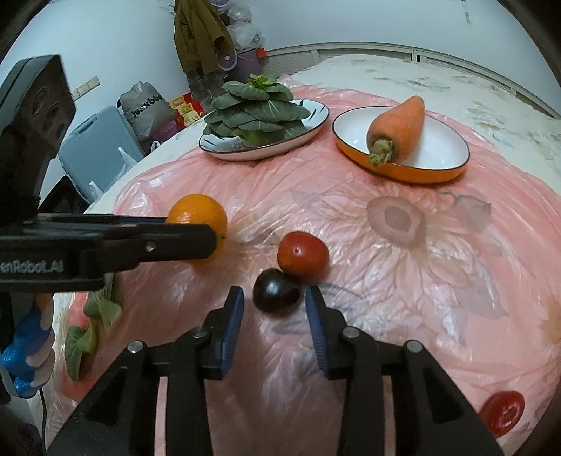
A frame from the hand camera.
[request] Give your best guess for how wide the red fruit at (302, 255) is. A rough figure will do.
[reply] 3 cm
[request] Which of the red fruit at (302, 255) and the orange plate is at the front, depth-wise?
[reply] the red fruit
